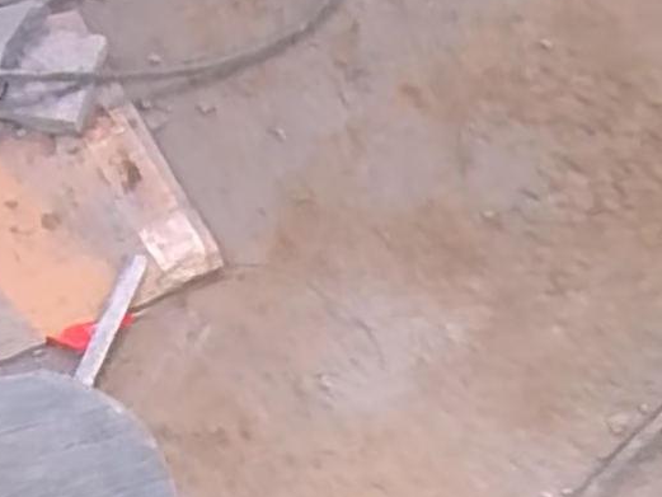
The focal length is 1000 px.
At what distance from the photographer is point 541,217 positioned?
0.967 metres

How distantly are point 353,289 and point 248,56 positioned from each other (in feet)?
0.924

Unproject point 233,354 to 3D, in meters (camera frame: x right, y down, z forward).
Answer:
(-0.083, 0.089, 0.842)

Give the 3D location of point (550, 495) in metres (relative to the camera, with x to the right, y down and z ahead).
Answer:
(0.172, 0.196, 0.813)

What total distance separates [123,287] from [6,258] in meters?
0.113

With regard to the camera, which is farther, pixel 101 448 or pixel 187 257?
pixel 187 257

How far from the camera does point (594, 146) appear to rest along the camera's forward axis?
1021 mm

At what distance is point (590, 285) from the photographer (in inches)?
36.61

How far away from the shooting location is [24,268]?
33.67 inches

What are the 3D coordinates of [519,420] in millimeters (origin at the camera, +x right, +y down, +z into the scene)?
(153, 142, 847)

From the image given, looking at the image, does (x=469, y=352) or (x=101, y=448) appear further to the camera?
(x=469, y=352)

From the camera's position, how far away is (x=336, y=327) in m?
0.869

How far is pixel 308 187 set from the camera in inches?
36.77

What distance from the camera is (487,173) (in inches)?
38.84

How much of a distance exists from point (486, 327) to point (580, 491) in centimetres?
15.6

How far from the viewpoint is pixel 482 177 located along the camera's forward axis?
98.5cm

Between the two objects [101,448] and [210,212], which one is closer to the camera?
[101,448]

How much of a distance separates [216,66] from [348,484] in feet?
1.448

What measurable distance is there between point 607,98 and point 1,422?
87.8cm

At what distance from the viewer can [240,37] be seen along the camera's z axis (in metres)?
1.027

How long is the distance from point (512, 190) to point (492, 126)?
72 mm
